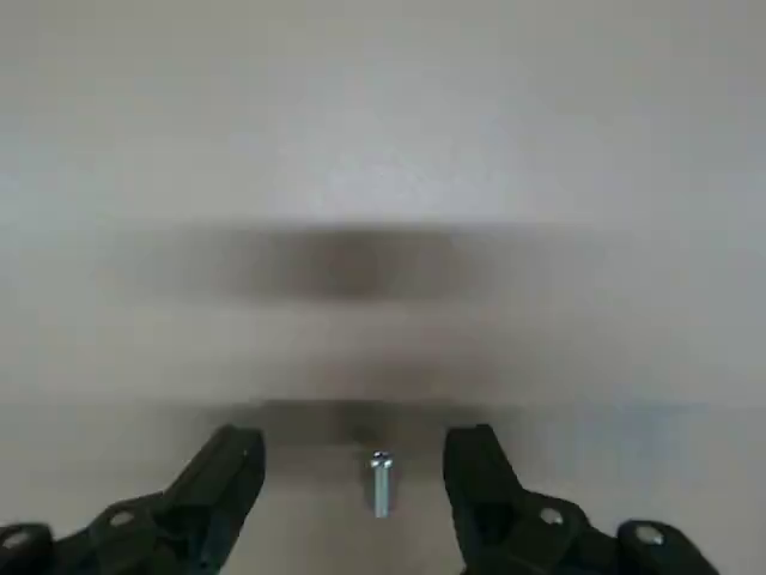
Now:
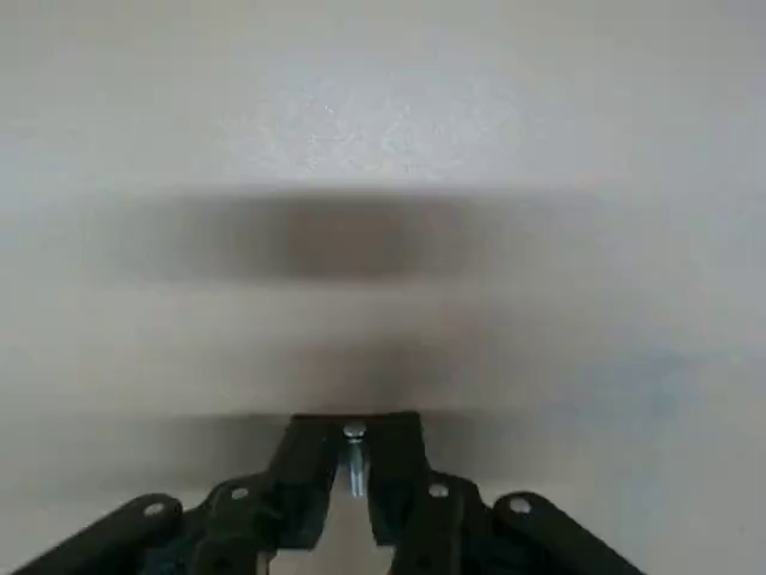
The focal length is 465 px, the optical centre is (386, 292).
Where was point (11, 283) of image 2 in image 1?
[99, 320]
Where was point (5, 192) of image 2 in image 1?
[104, 245]
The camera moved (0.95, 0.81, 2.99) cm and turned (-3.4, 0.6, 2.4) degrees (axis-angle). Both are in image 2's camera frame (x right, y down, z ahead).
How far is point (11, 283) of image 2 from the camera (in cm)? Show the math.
In image 1: (99, 320)
Lens distortion: small
With the camera's turn undone = (99, 320) rotated by (3.4, -0.6, -2.4) degrees = (94, 305)
Parallax in x = 94 - 11 = 83 px
Pixels from centre = 94 - 386 = -292 px
Depth = (focal length × move right - pixels from centre × move ahead) / parallax = (465 × 0.95 - (-292) × 2.99) / 83 = (441.75 - (-873.08)) / 83 = 1314.83 / 83 = 15.8 cm
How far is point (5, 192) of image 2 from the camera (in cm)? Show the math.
In image 1: (104, 245)
Lens distortion: small
With the camera's turn undone = (104, 245) rotated by (3.4, -0.6, -2.4) degrees = (93, 229)
Parallax in x = 93 - 5 = 88 px
Pixels from centre = 93 - 386 = -293 px
Depth = (focal length × move right - pixels from centre × move ahead) / parallax = (465 × 0.95 - (-293) × 2.99) / 88 = (441.75 - (-876.07)) / 88 = 1317.82 / 88 = 15.0 cm
